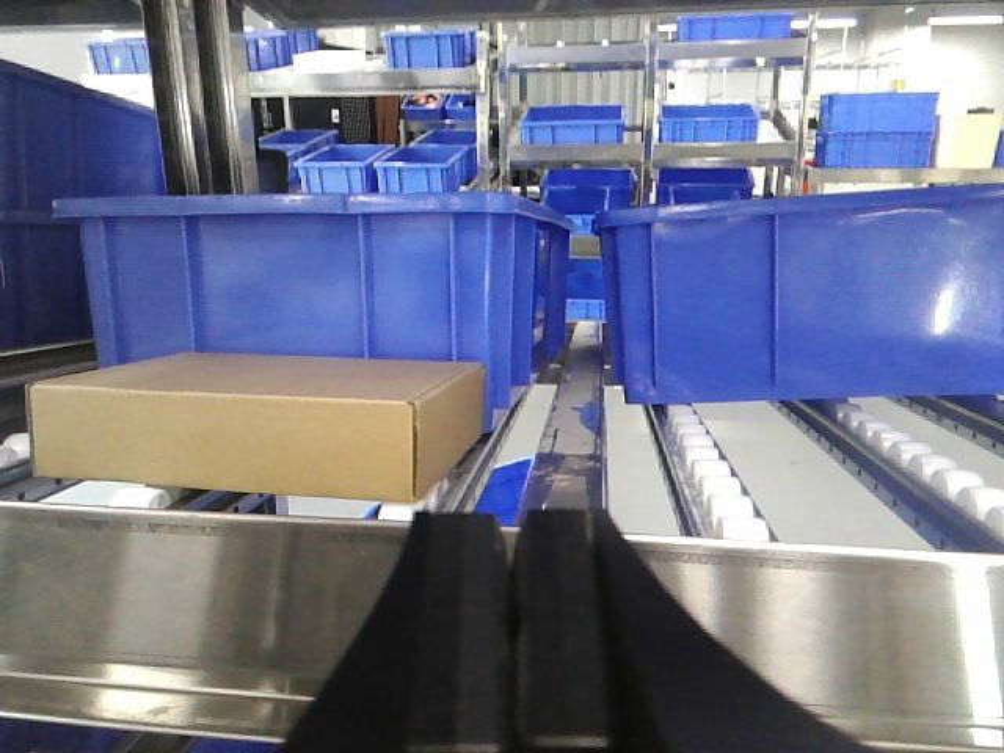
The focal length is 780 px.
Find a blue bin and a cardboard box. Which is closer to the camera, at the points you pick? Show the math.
Blue bin: at (844, 294), depth ≈ 62.8 cm
Cardboard box: at (284, 424), depth ≈ 40.5 cm
Comparison: 40.5 < 62.8
Closer to the camera: cardboard box
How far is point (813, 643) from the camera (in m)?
0.296
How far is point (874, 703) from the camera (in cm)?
29.7
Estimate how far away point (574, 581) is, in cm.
9.7
